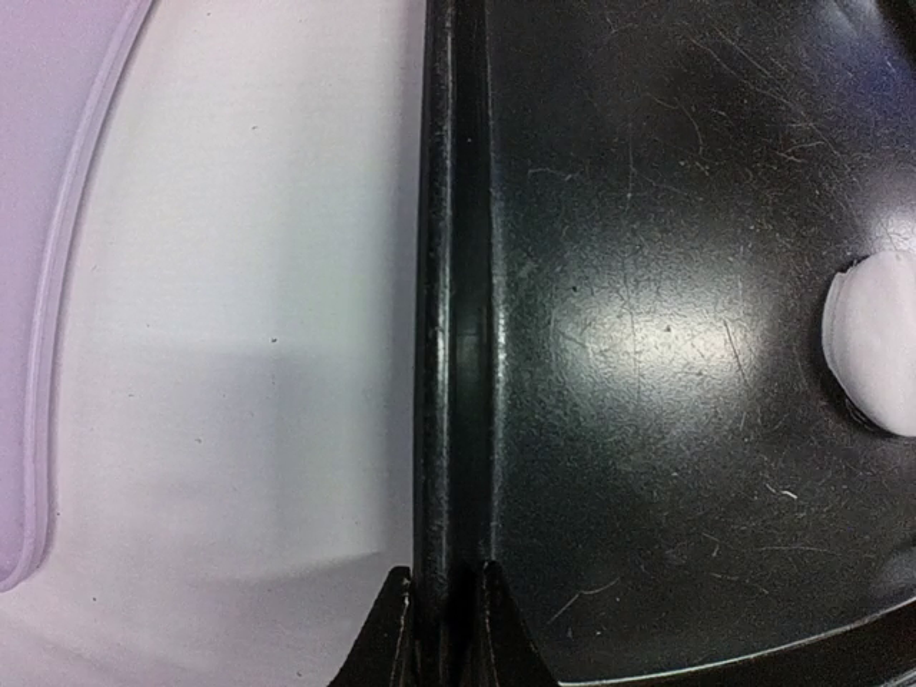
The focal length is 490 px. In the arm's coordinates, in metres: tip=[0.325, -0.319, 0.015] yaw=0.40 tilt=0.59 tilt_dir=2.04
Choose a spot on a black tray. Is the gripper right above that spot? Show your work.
Black tray: pixel (644, 458)
Spot straight below the gripper: (444, 573)
Gap right in the image ≈ 0.046 m
Gap up in the image ≈ 0.026 m
Image right, in the arm's axes = (cos(yaw), sin(yaw)) = (cos(0.40), sin(0.40)) = (0.921, 0.389)
Image up, in the arm's axes = (-sin(yaw), cos(yaw)) = (-0.389, 0.921)
Move = gap right · image right + gap up · image up = 0.046 · (0.921, 0.389) + 0.026 · (-0.389, 0.921) = (0.032, 0.042) m
Target = tip + move = (0.325, -0.319) + (0.032, 0.042) = (0.357, -0.277) m
Distance to move = √(0.032² + 0.042²) = 0.053 m
Lined up (within 0.02 m)? 0.053 ≥ 0.02, so no
